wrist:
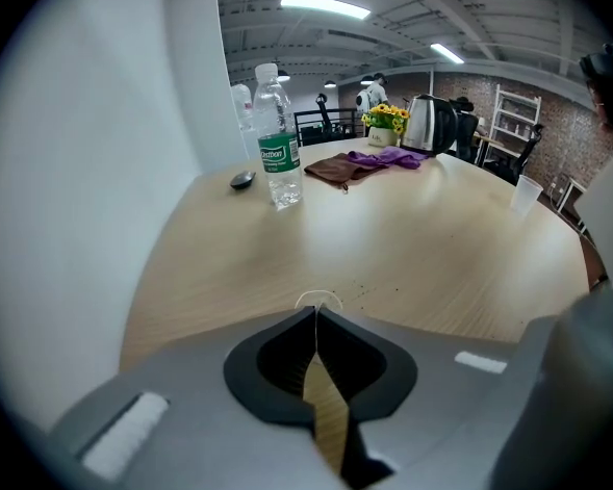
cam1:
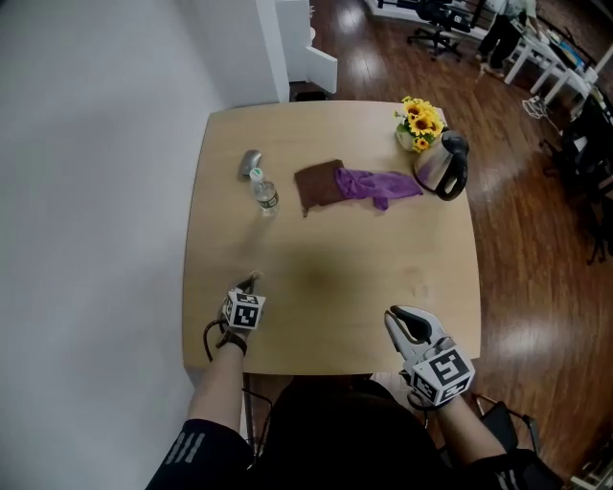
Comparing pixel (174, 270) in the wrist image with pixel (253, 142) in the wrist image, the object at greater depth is pixel (253, 142) in the wrist image.
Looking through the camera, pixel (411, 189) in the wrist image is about 274 mm away.
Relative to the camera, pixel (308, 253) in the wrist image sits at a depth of 197 mm.
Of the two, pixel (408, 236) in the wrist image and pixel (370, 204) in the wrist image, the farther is pixel (370, 204) in the wrist image.
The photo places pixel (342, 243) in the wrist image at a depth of 200 mm.
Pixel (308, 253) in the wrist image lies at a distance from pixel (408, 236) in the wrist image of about 139 mm.
